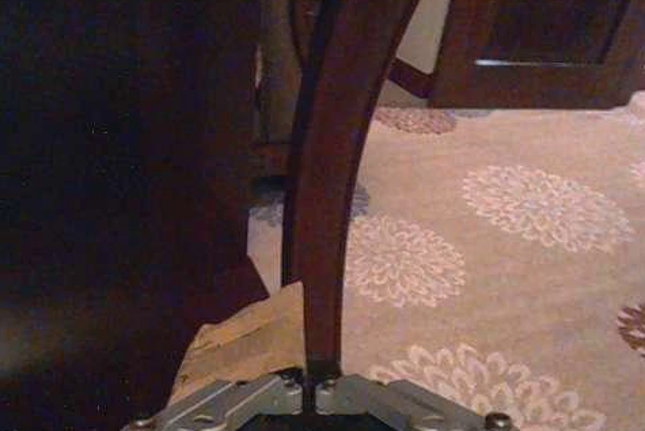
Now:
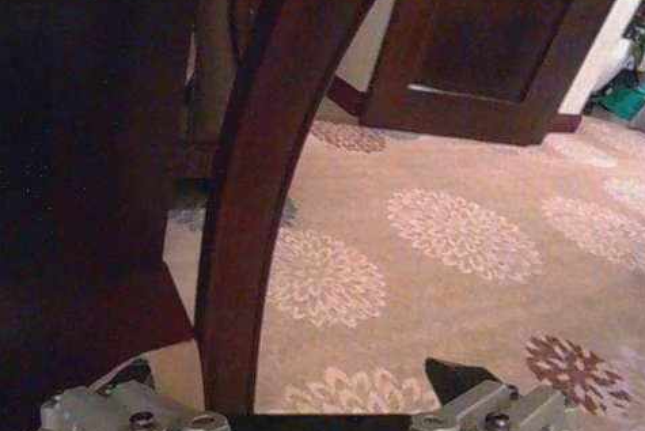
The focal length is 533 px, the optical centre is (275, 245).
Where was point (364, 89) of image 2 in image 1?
[430, 70]
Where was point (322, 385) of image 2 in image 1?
[406, 363]
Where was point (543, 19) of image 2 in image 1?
out of view
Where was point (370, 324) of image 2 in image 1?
[450, 302]
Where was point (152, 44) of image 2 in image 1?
[223, 60]
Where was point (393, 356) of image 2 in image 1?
[475, 332]
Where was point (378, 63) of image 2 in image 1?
[442, 43]
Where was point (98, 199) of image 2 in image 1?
[186, 204]
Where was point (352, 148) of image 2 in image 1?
[422, 132]
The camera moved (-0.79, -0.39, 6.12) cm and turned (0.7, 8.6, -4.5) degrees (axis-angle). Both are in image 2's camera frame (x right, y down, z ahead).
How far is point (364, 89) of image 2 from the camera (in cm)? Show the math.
Same point in image 1: (430, 70)
Lens distortion: small
Without the rotation = (430, 70) rotated by (-0.7, -8.6, 4.5) degrees = (358, 92)
Disparity in x = 358 - 364 = -6 px, too small to triangulate
Depth ~ 198.1 cm
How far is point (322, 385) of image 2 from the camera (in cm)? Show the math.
Same point in image 1: (406, 363)
Lens distortion: small
Without the rotation = (406, 363) rotated by (-0.7, -8.6, 4.5) degrees = (314, 374)
Disparity in y = 374 - 385 = -11 px
Pixels from centre = 374 - 245 = 129 px
Depth = (focal length * move down - pixels from centre * move ahead) / disparity = (533 * (-0.39) - 129 * 6.12) / (-11) = (-207.87 - 789.48) / (-11) = -997.35 / (-11) = 90.7 cm
